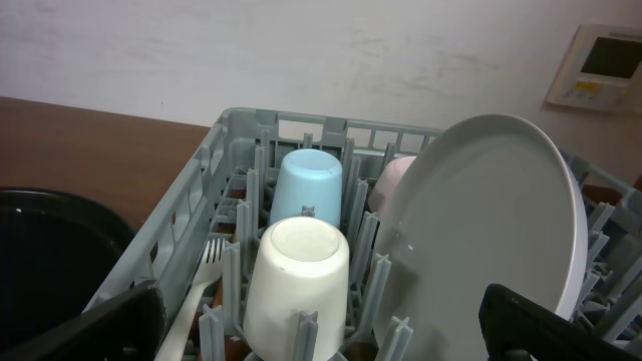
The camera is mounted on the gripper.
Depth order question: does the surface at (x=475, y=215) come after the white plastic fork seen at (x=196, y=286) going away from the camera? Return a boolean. false
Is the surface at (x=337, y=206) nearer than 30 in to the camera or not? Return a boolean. true
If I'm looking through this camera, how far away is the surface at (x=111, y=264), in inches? approximately 12.1 in
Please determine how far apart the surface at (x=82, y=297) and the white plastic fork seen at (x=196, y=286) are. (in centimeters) approximately 9.4 cm
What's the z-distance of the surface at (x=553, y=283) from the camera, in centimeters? approximately 14.9 cm
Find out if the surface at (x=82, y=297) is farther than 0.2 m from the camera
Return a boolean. true
